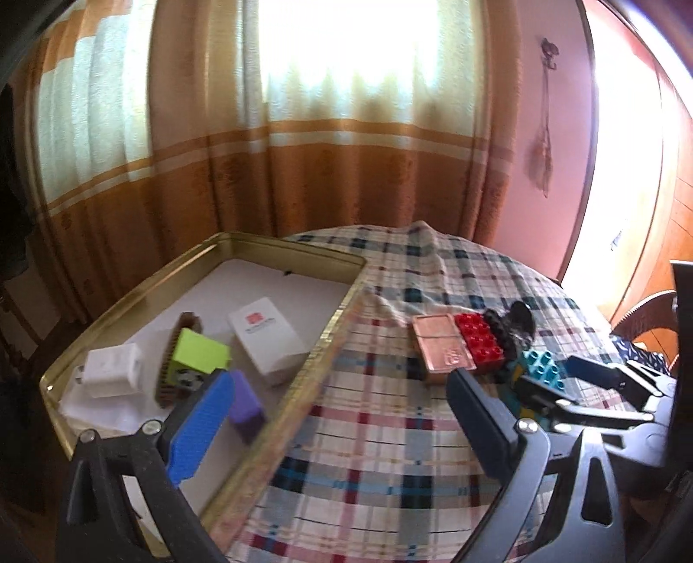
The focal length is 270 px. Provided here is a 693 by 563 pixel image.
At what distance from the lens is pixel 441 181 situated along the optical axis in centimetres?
60.6

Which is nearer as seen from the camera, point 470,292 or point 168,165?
point 470,292

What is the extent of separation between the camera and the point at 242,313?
0.212 m

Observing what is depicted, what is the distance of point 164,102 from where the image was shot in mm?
398

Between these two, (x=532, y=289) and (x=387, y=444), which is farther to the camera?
(x=532, y=289)

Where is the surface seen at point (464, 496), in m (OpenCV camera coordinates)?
(0.082, 0.130, 0.121)

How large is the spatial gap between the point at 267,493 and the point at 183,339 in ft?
0.382

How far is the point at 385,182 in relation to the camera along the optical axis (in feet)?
1.995

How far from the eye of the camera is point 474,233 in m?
0.629

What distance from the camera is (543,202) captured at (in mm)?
674

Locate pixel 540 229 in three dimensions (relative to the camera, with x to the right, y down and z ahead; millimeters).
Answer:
(734, -243, 736)

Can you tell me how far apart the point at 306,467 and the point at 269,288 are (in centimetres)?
19.1

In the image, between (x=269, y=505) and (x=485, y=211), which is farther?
(x=485, y=211)

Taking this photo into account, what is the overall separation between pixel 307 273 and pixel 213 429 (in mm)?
228

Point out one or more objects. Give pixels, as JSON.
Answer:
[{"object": "tray", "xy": [299, 407]}]

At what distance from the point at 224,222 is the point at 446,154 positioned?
2.059 feet

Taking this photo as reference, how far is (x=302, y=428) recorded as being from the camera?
17.1cm

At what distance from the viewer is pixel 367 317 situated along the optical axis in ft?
0.881
